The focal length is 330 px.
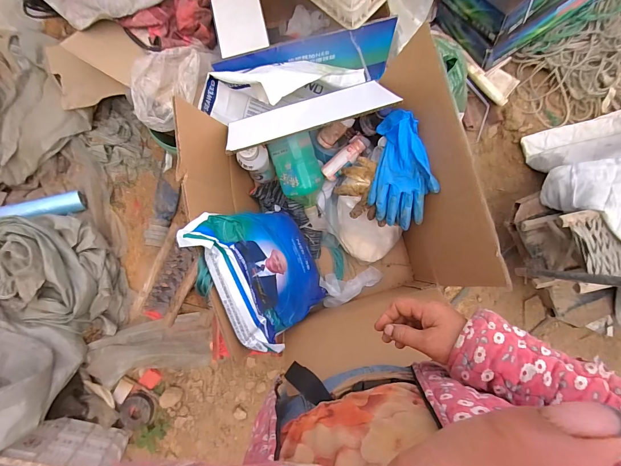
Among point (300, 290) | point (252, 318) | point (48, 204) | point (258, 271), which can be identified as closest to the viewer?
point (252, 318)

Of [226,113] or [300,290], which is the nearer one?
[300,290]

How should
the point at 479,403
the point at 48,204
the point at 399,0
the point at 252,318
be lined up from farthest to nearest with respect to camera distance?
the point at 48,204
the point at 399,0
the point at 252,318
the point at 479,403

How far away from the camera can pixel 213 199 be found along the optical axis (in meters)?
0.64

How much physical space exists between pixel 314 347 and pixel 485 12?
4.074 ft

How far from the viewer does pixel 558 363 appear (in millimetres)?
324

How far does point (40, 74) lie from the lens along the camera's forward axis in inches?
49.52

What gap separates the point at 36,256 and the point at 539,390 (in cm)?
129.2

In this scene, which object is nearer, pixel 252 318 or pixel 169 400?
pixel 252 318

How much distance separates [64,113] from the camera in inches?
48.58

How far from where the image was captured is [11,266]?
102.0 cm

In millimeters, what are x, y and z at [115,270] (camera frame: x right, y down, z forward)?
(-727, 141, 1220)

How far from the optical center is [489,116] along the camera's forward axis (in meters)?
1.33

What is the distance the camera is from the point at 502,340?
341 mm

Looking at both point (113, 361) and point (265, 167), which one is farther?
point (113, 361)

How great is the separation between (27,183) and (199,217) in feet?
3.81

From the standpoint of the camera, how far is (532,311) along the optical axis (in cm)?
127.5

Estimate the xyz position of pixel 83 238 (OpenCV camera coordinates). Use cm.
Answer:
(-79.2, 1.9, 113.9)

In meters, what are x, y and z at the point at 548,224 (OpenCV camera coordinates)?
(0.745, -0.028, 1.022)

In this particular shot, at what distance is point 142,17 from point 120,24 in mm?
87

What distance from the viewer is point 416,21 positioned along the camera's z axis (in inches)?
44.18

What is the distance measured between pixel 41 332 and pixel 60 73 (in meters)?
0.89

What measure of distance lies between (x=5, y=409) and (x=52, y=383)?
5.15 inches
